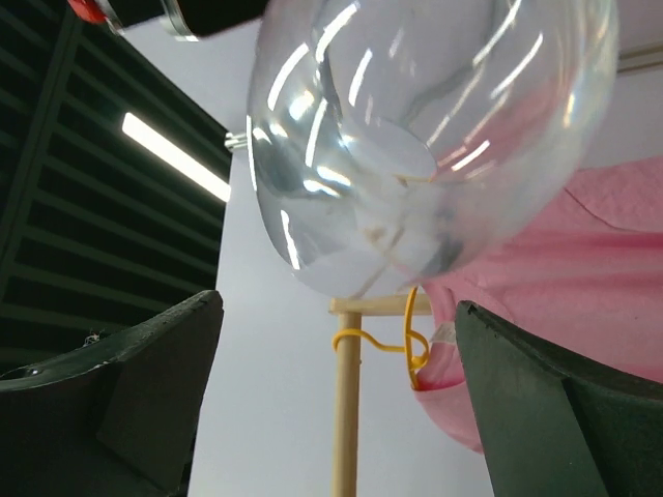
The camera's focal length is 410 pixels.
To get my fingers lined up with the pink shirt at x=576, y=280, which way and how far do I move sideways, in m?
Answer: Right: 0.195 m
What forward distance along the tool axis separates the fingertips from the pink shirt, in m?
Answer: About 0.118 m
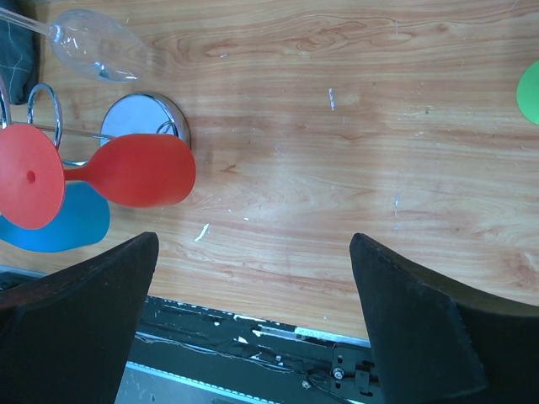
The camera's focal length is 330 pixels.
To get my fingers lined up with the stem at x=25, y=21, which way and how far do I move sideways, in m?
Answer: Left: 0.206 m
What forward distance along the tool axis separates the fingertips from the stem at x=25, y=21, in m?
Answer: About 0.223 m
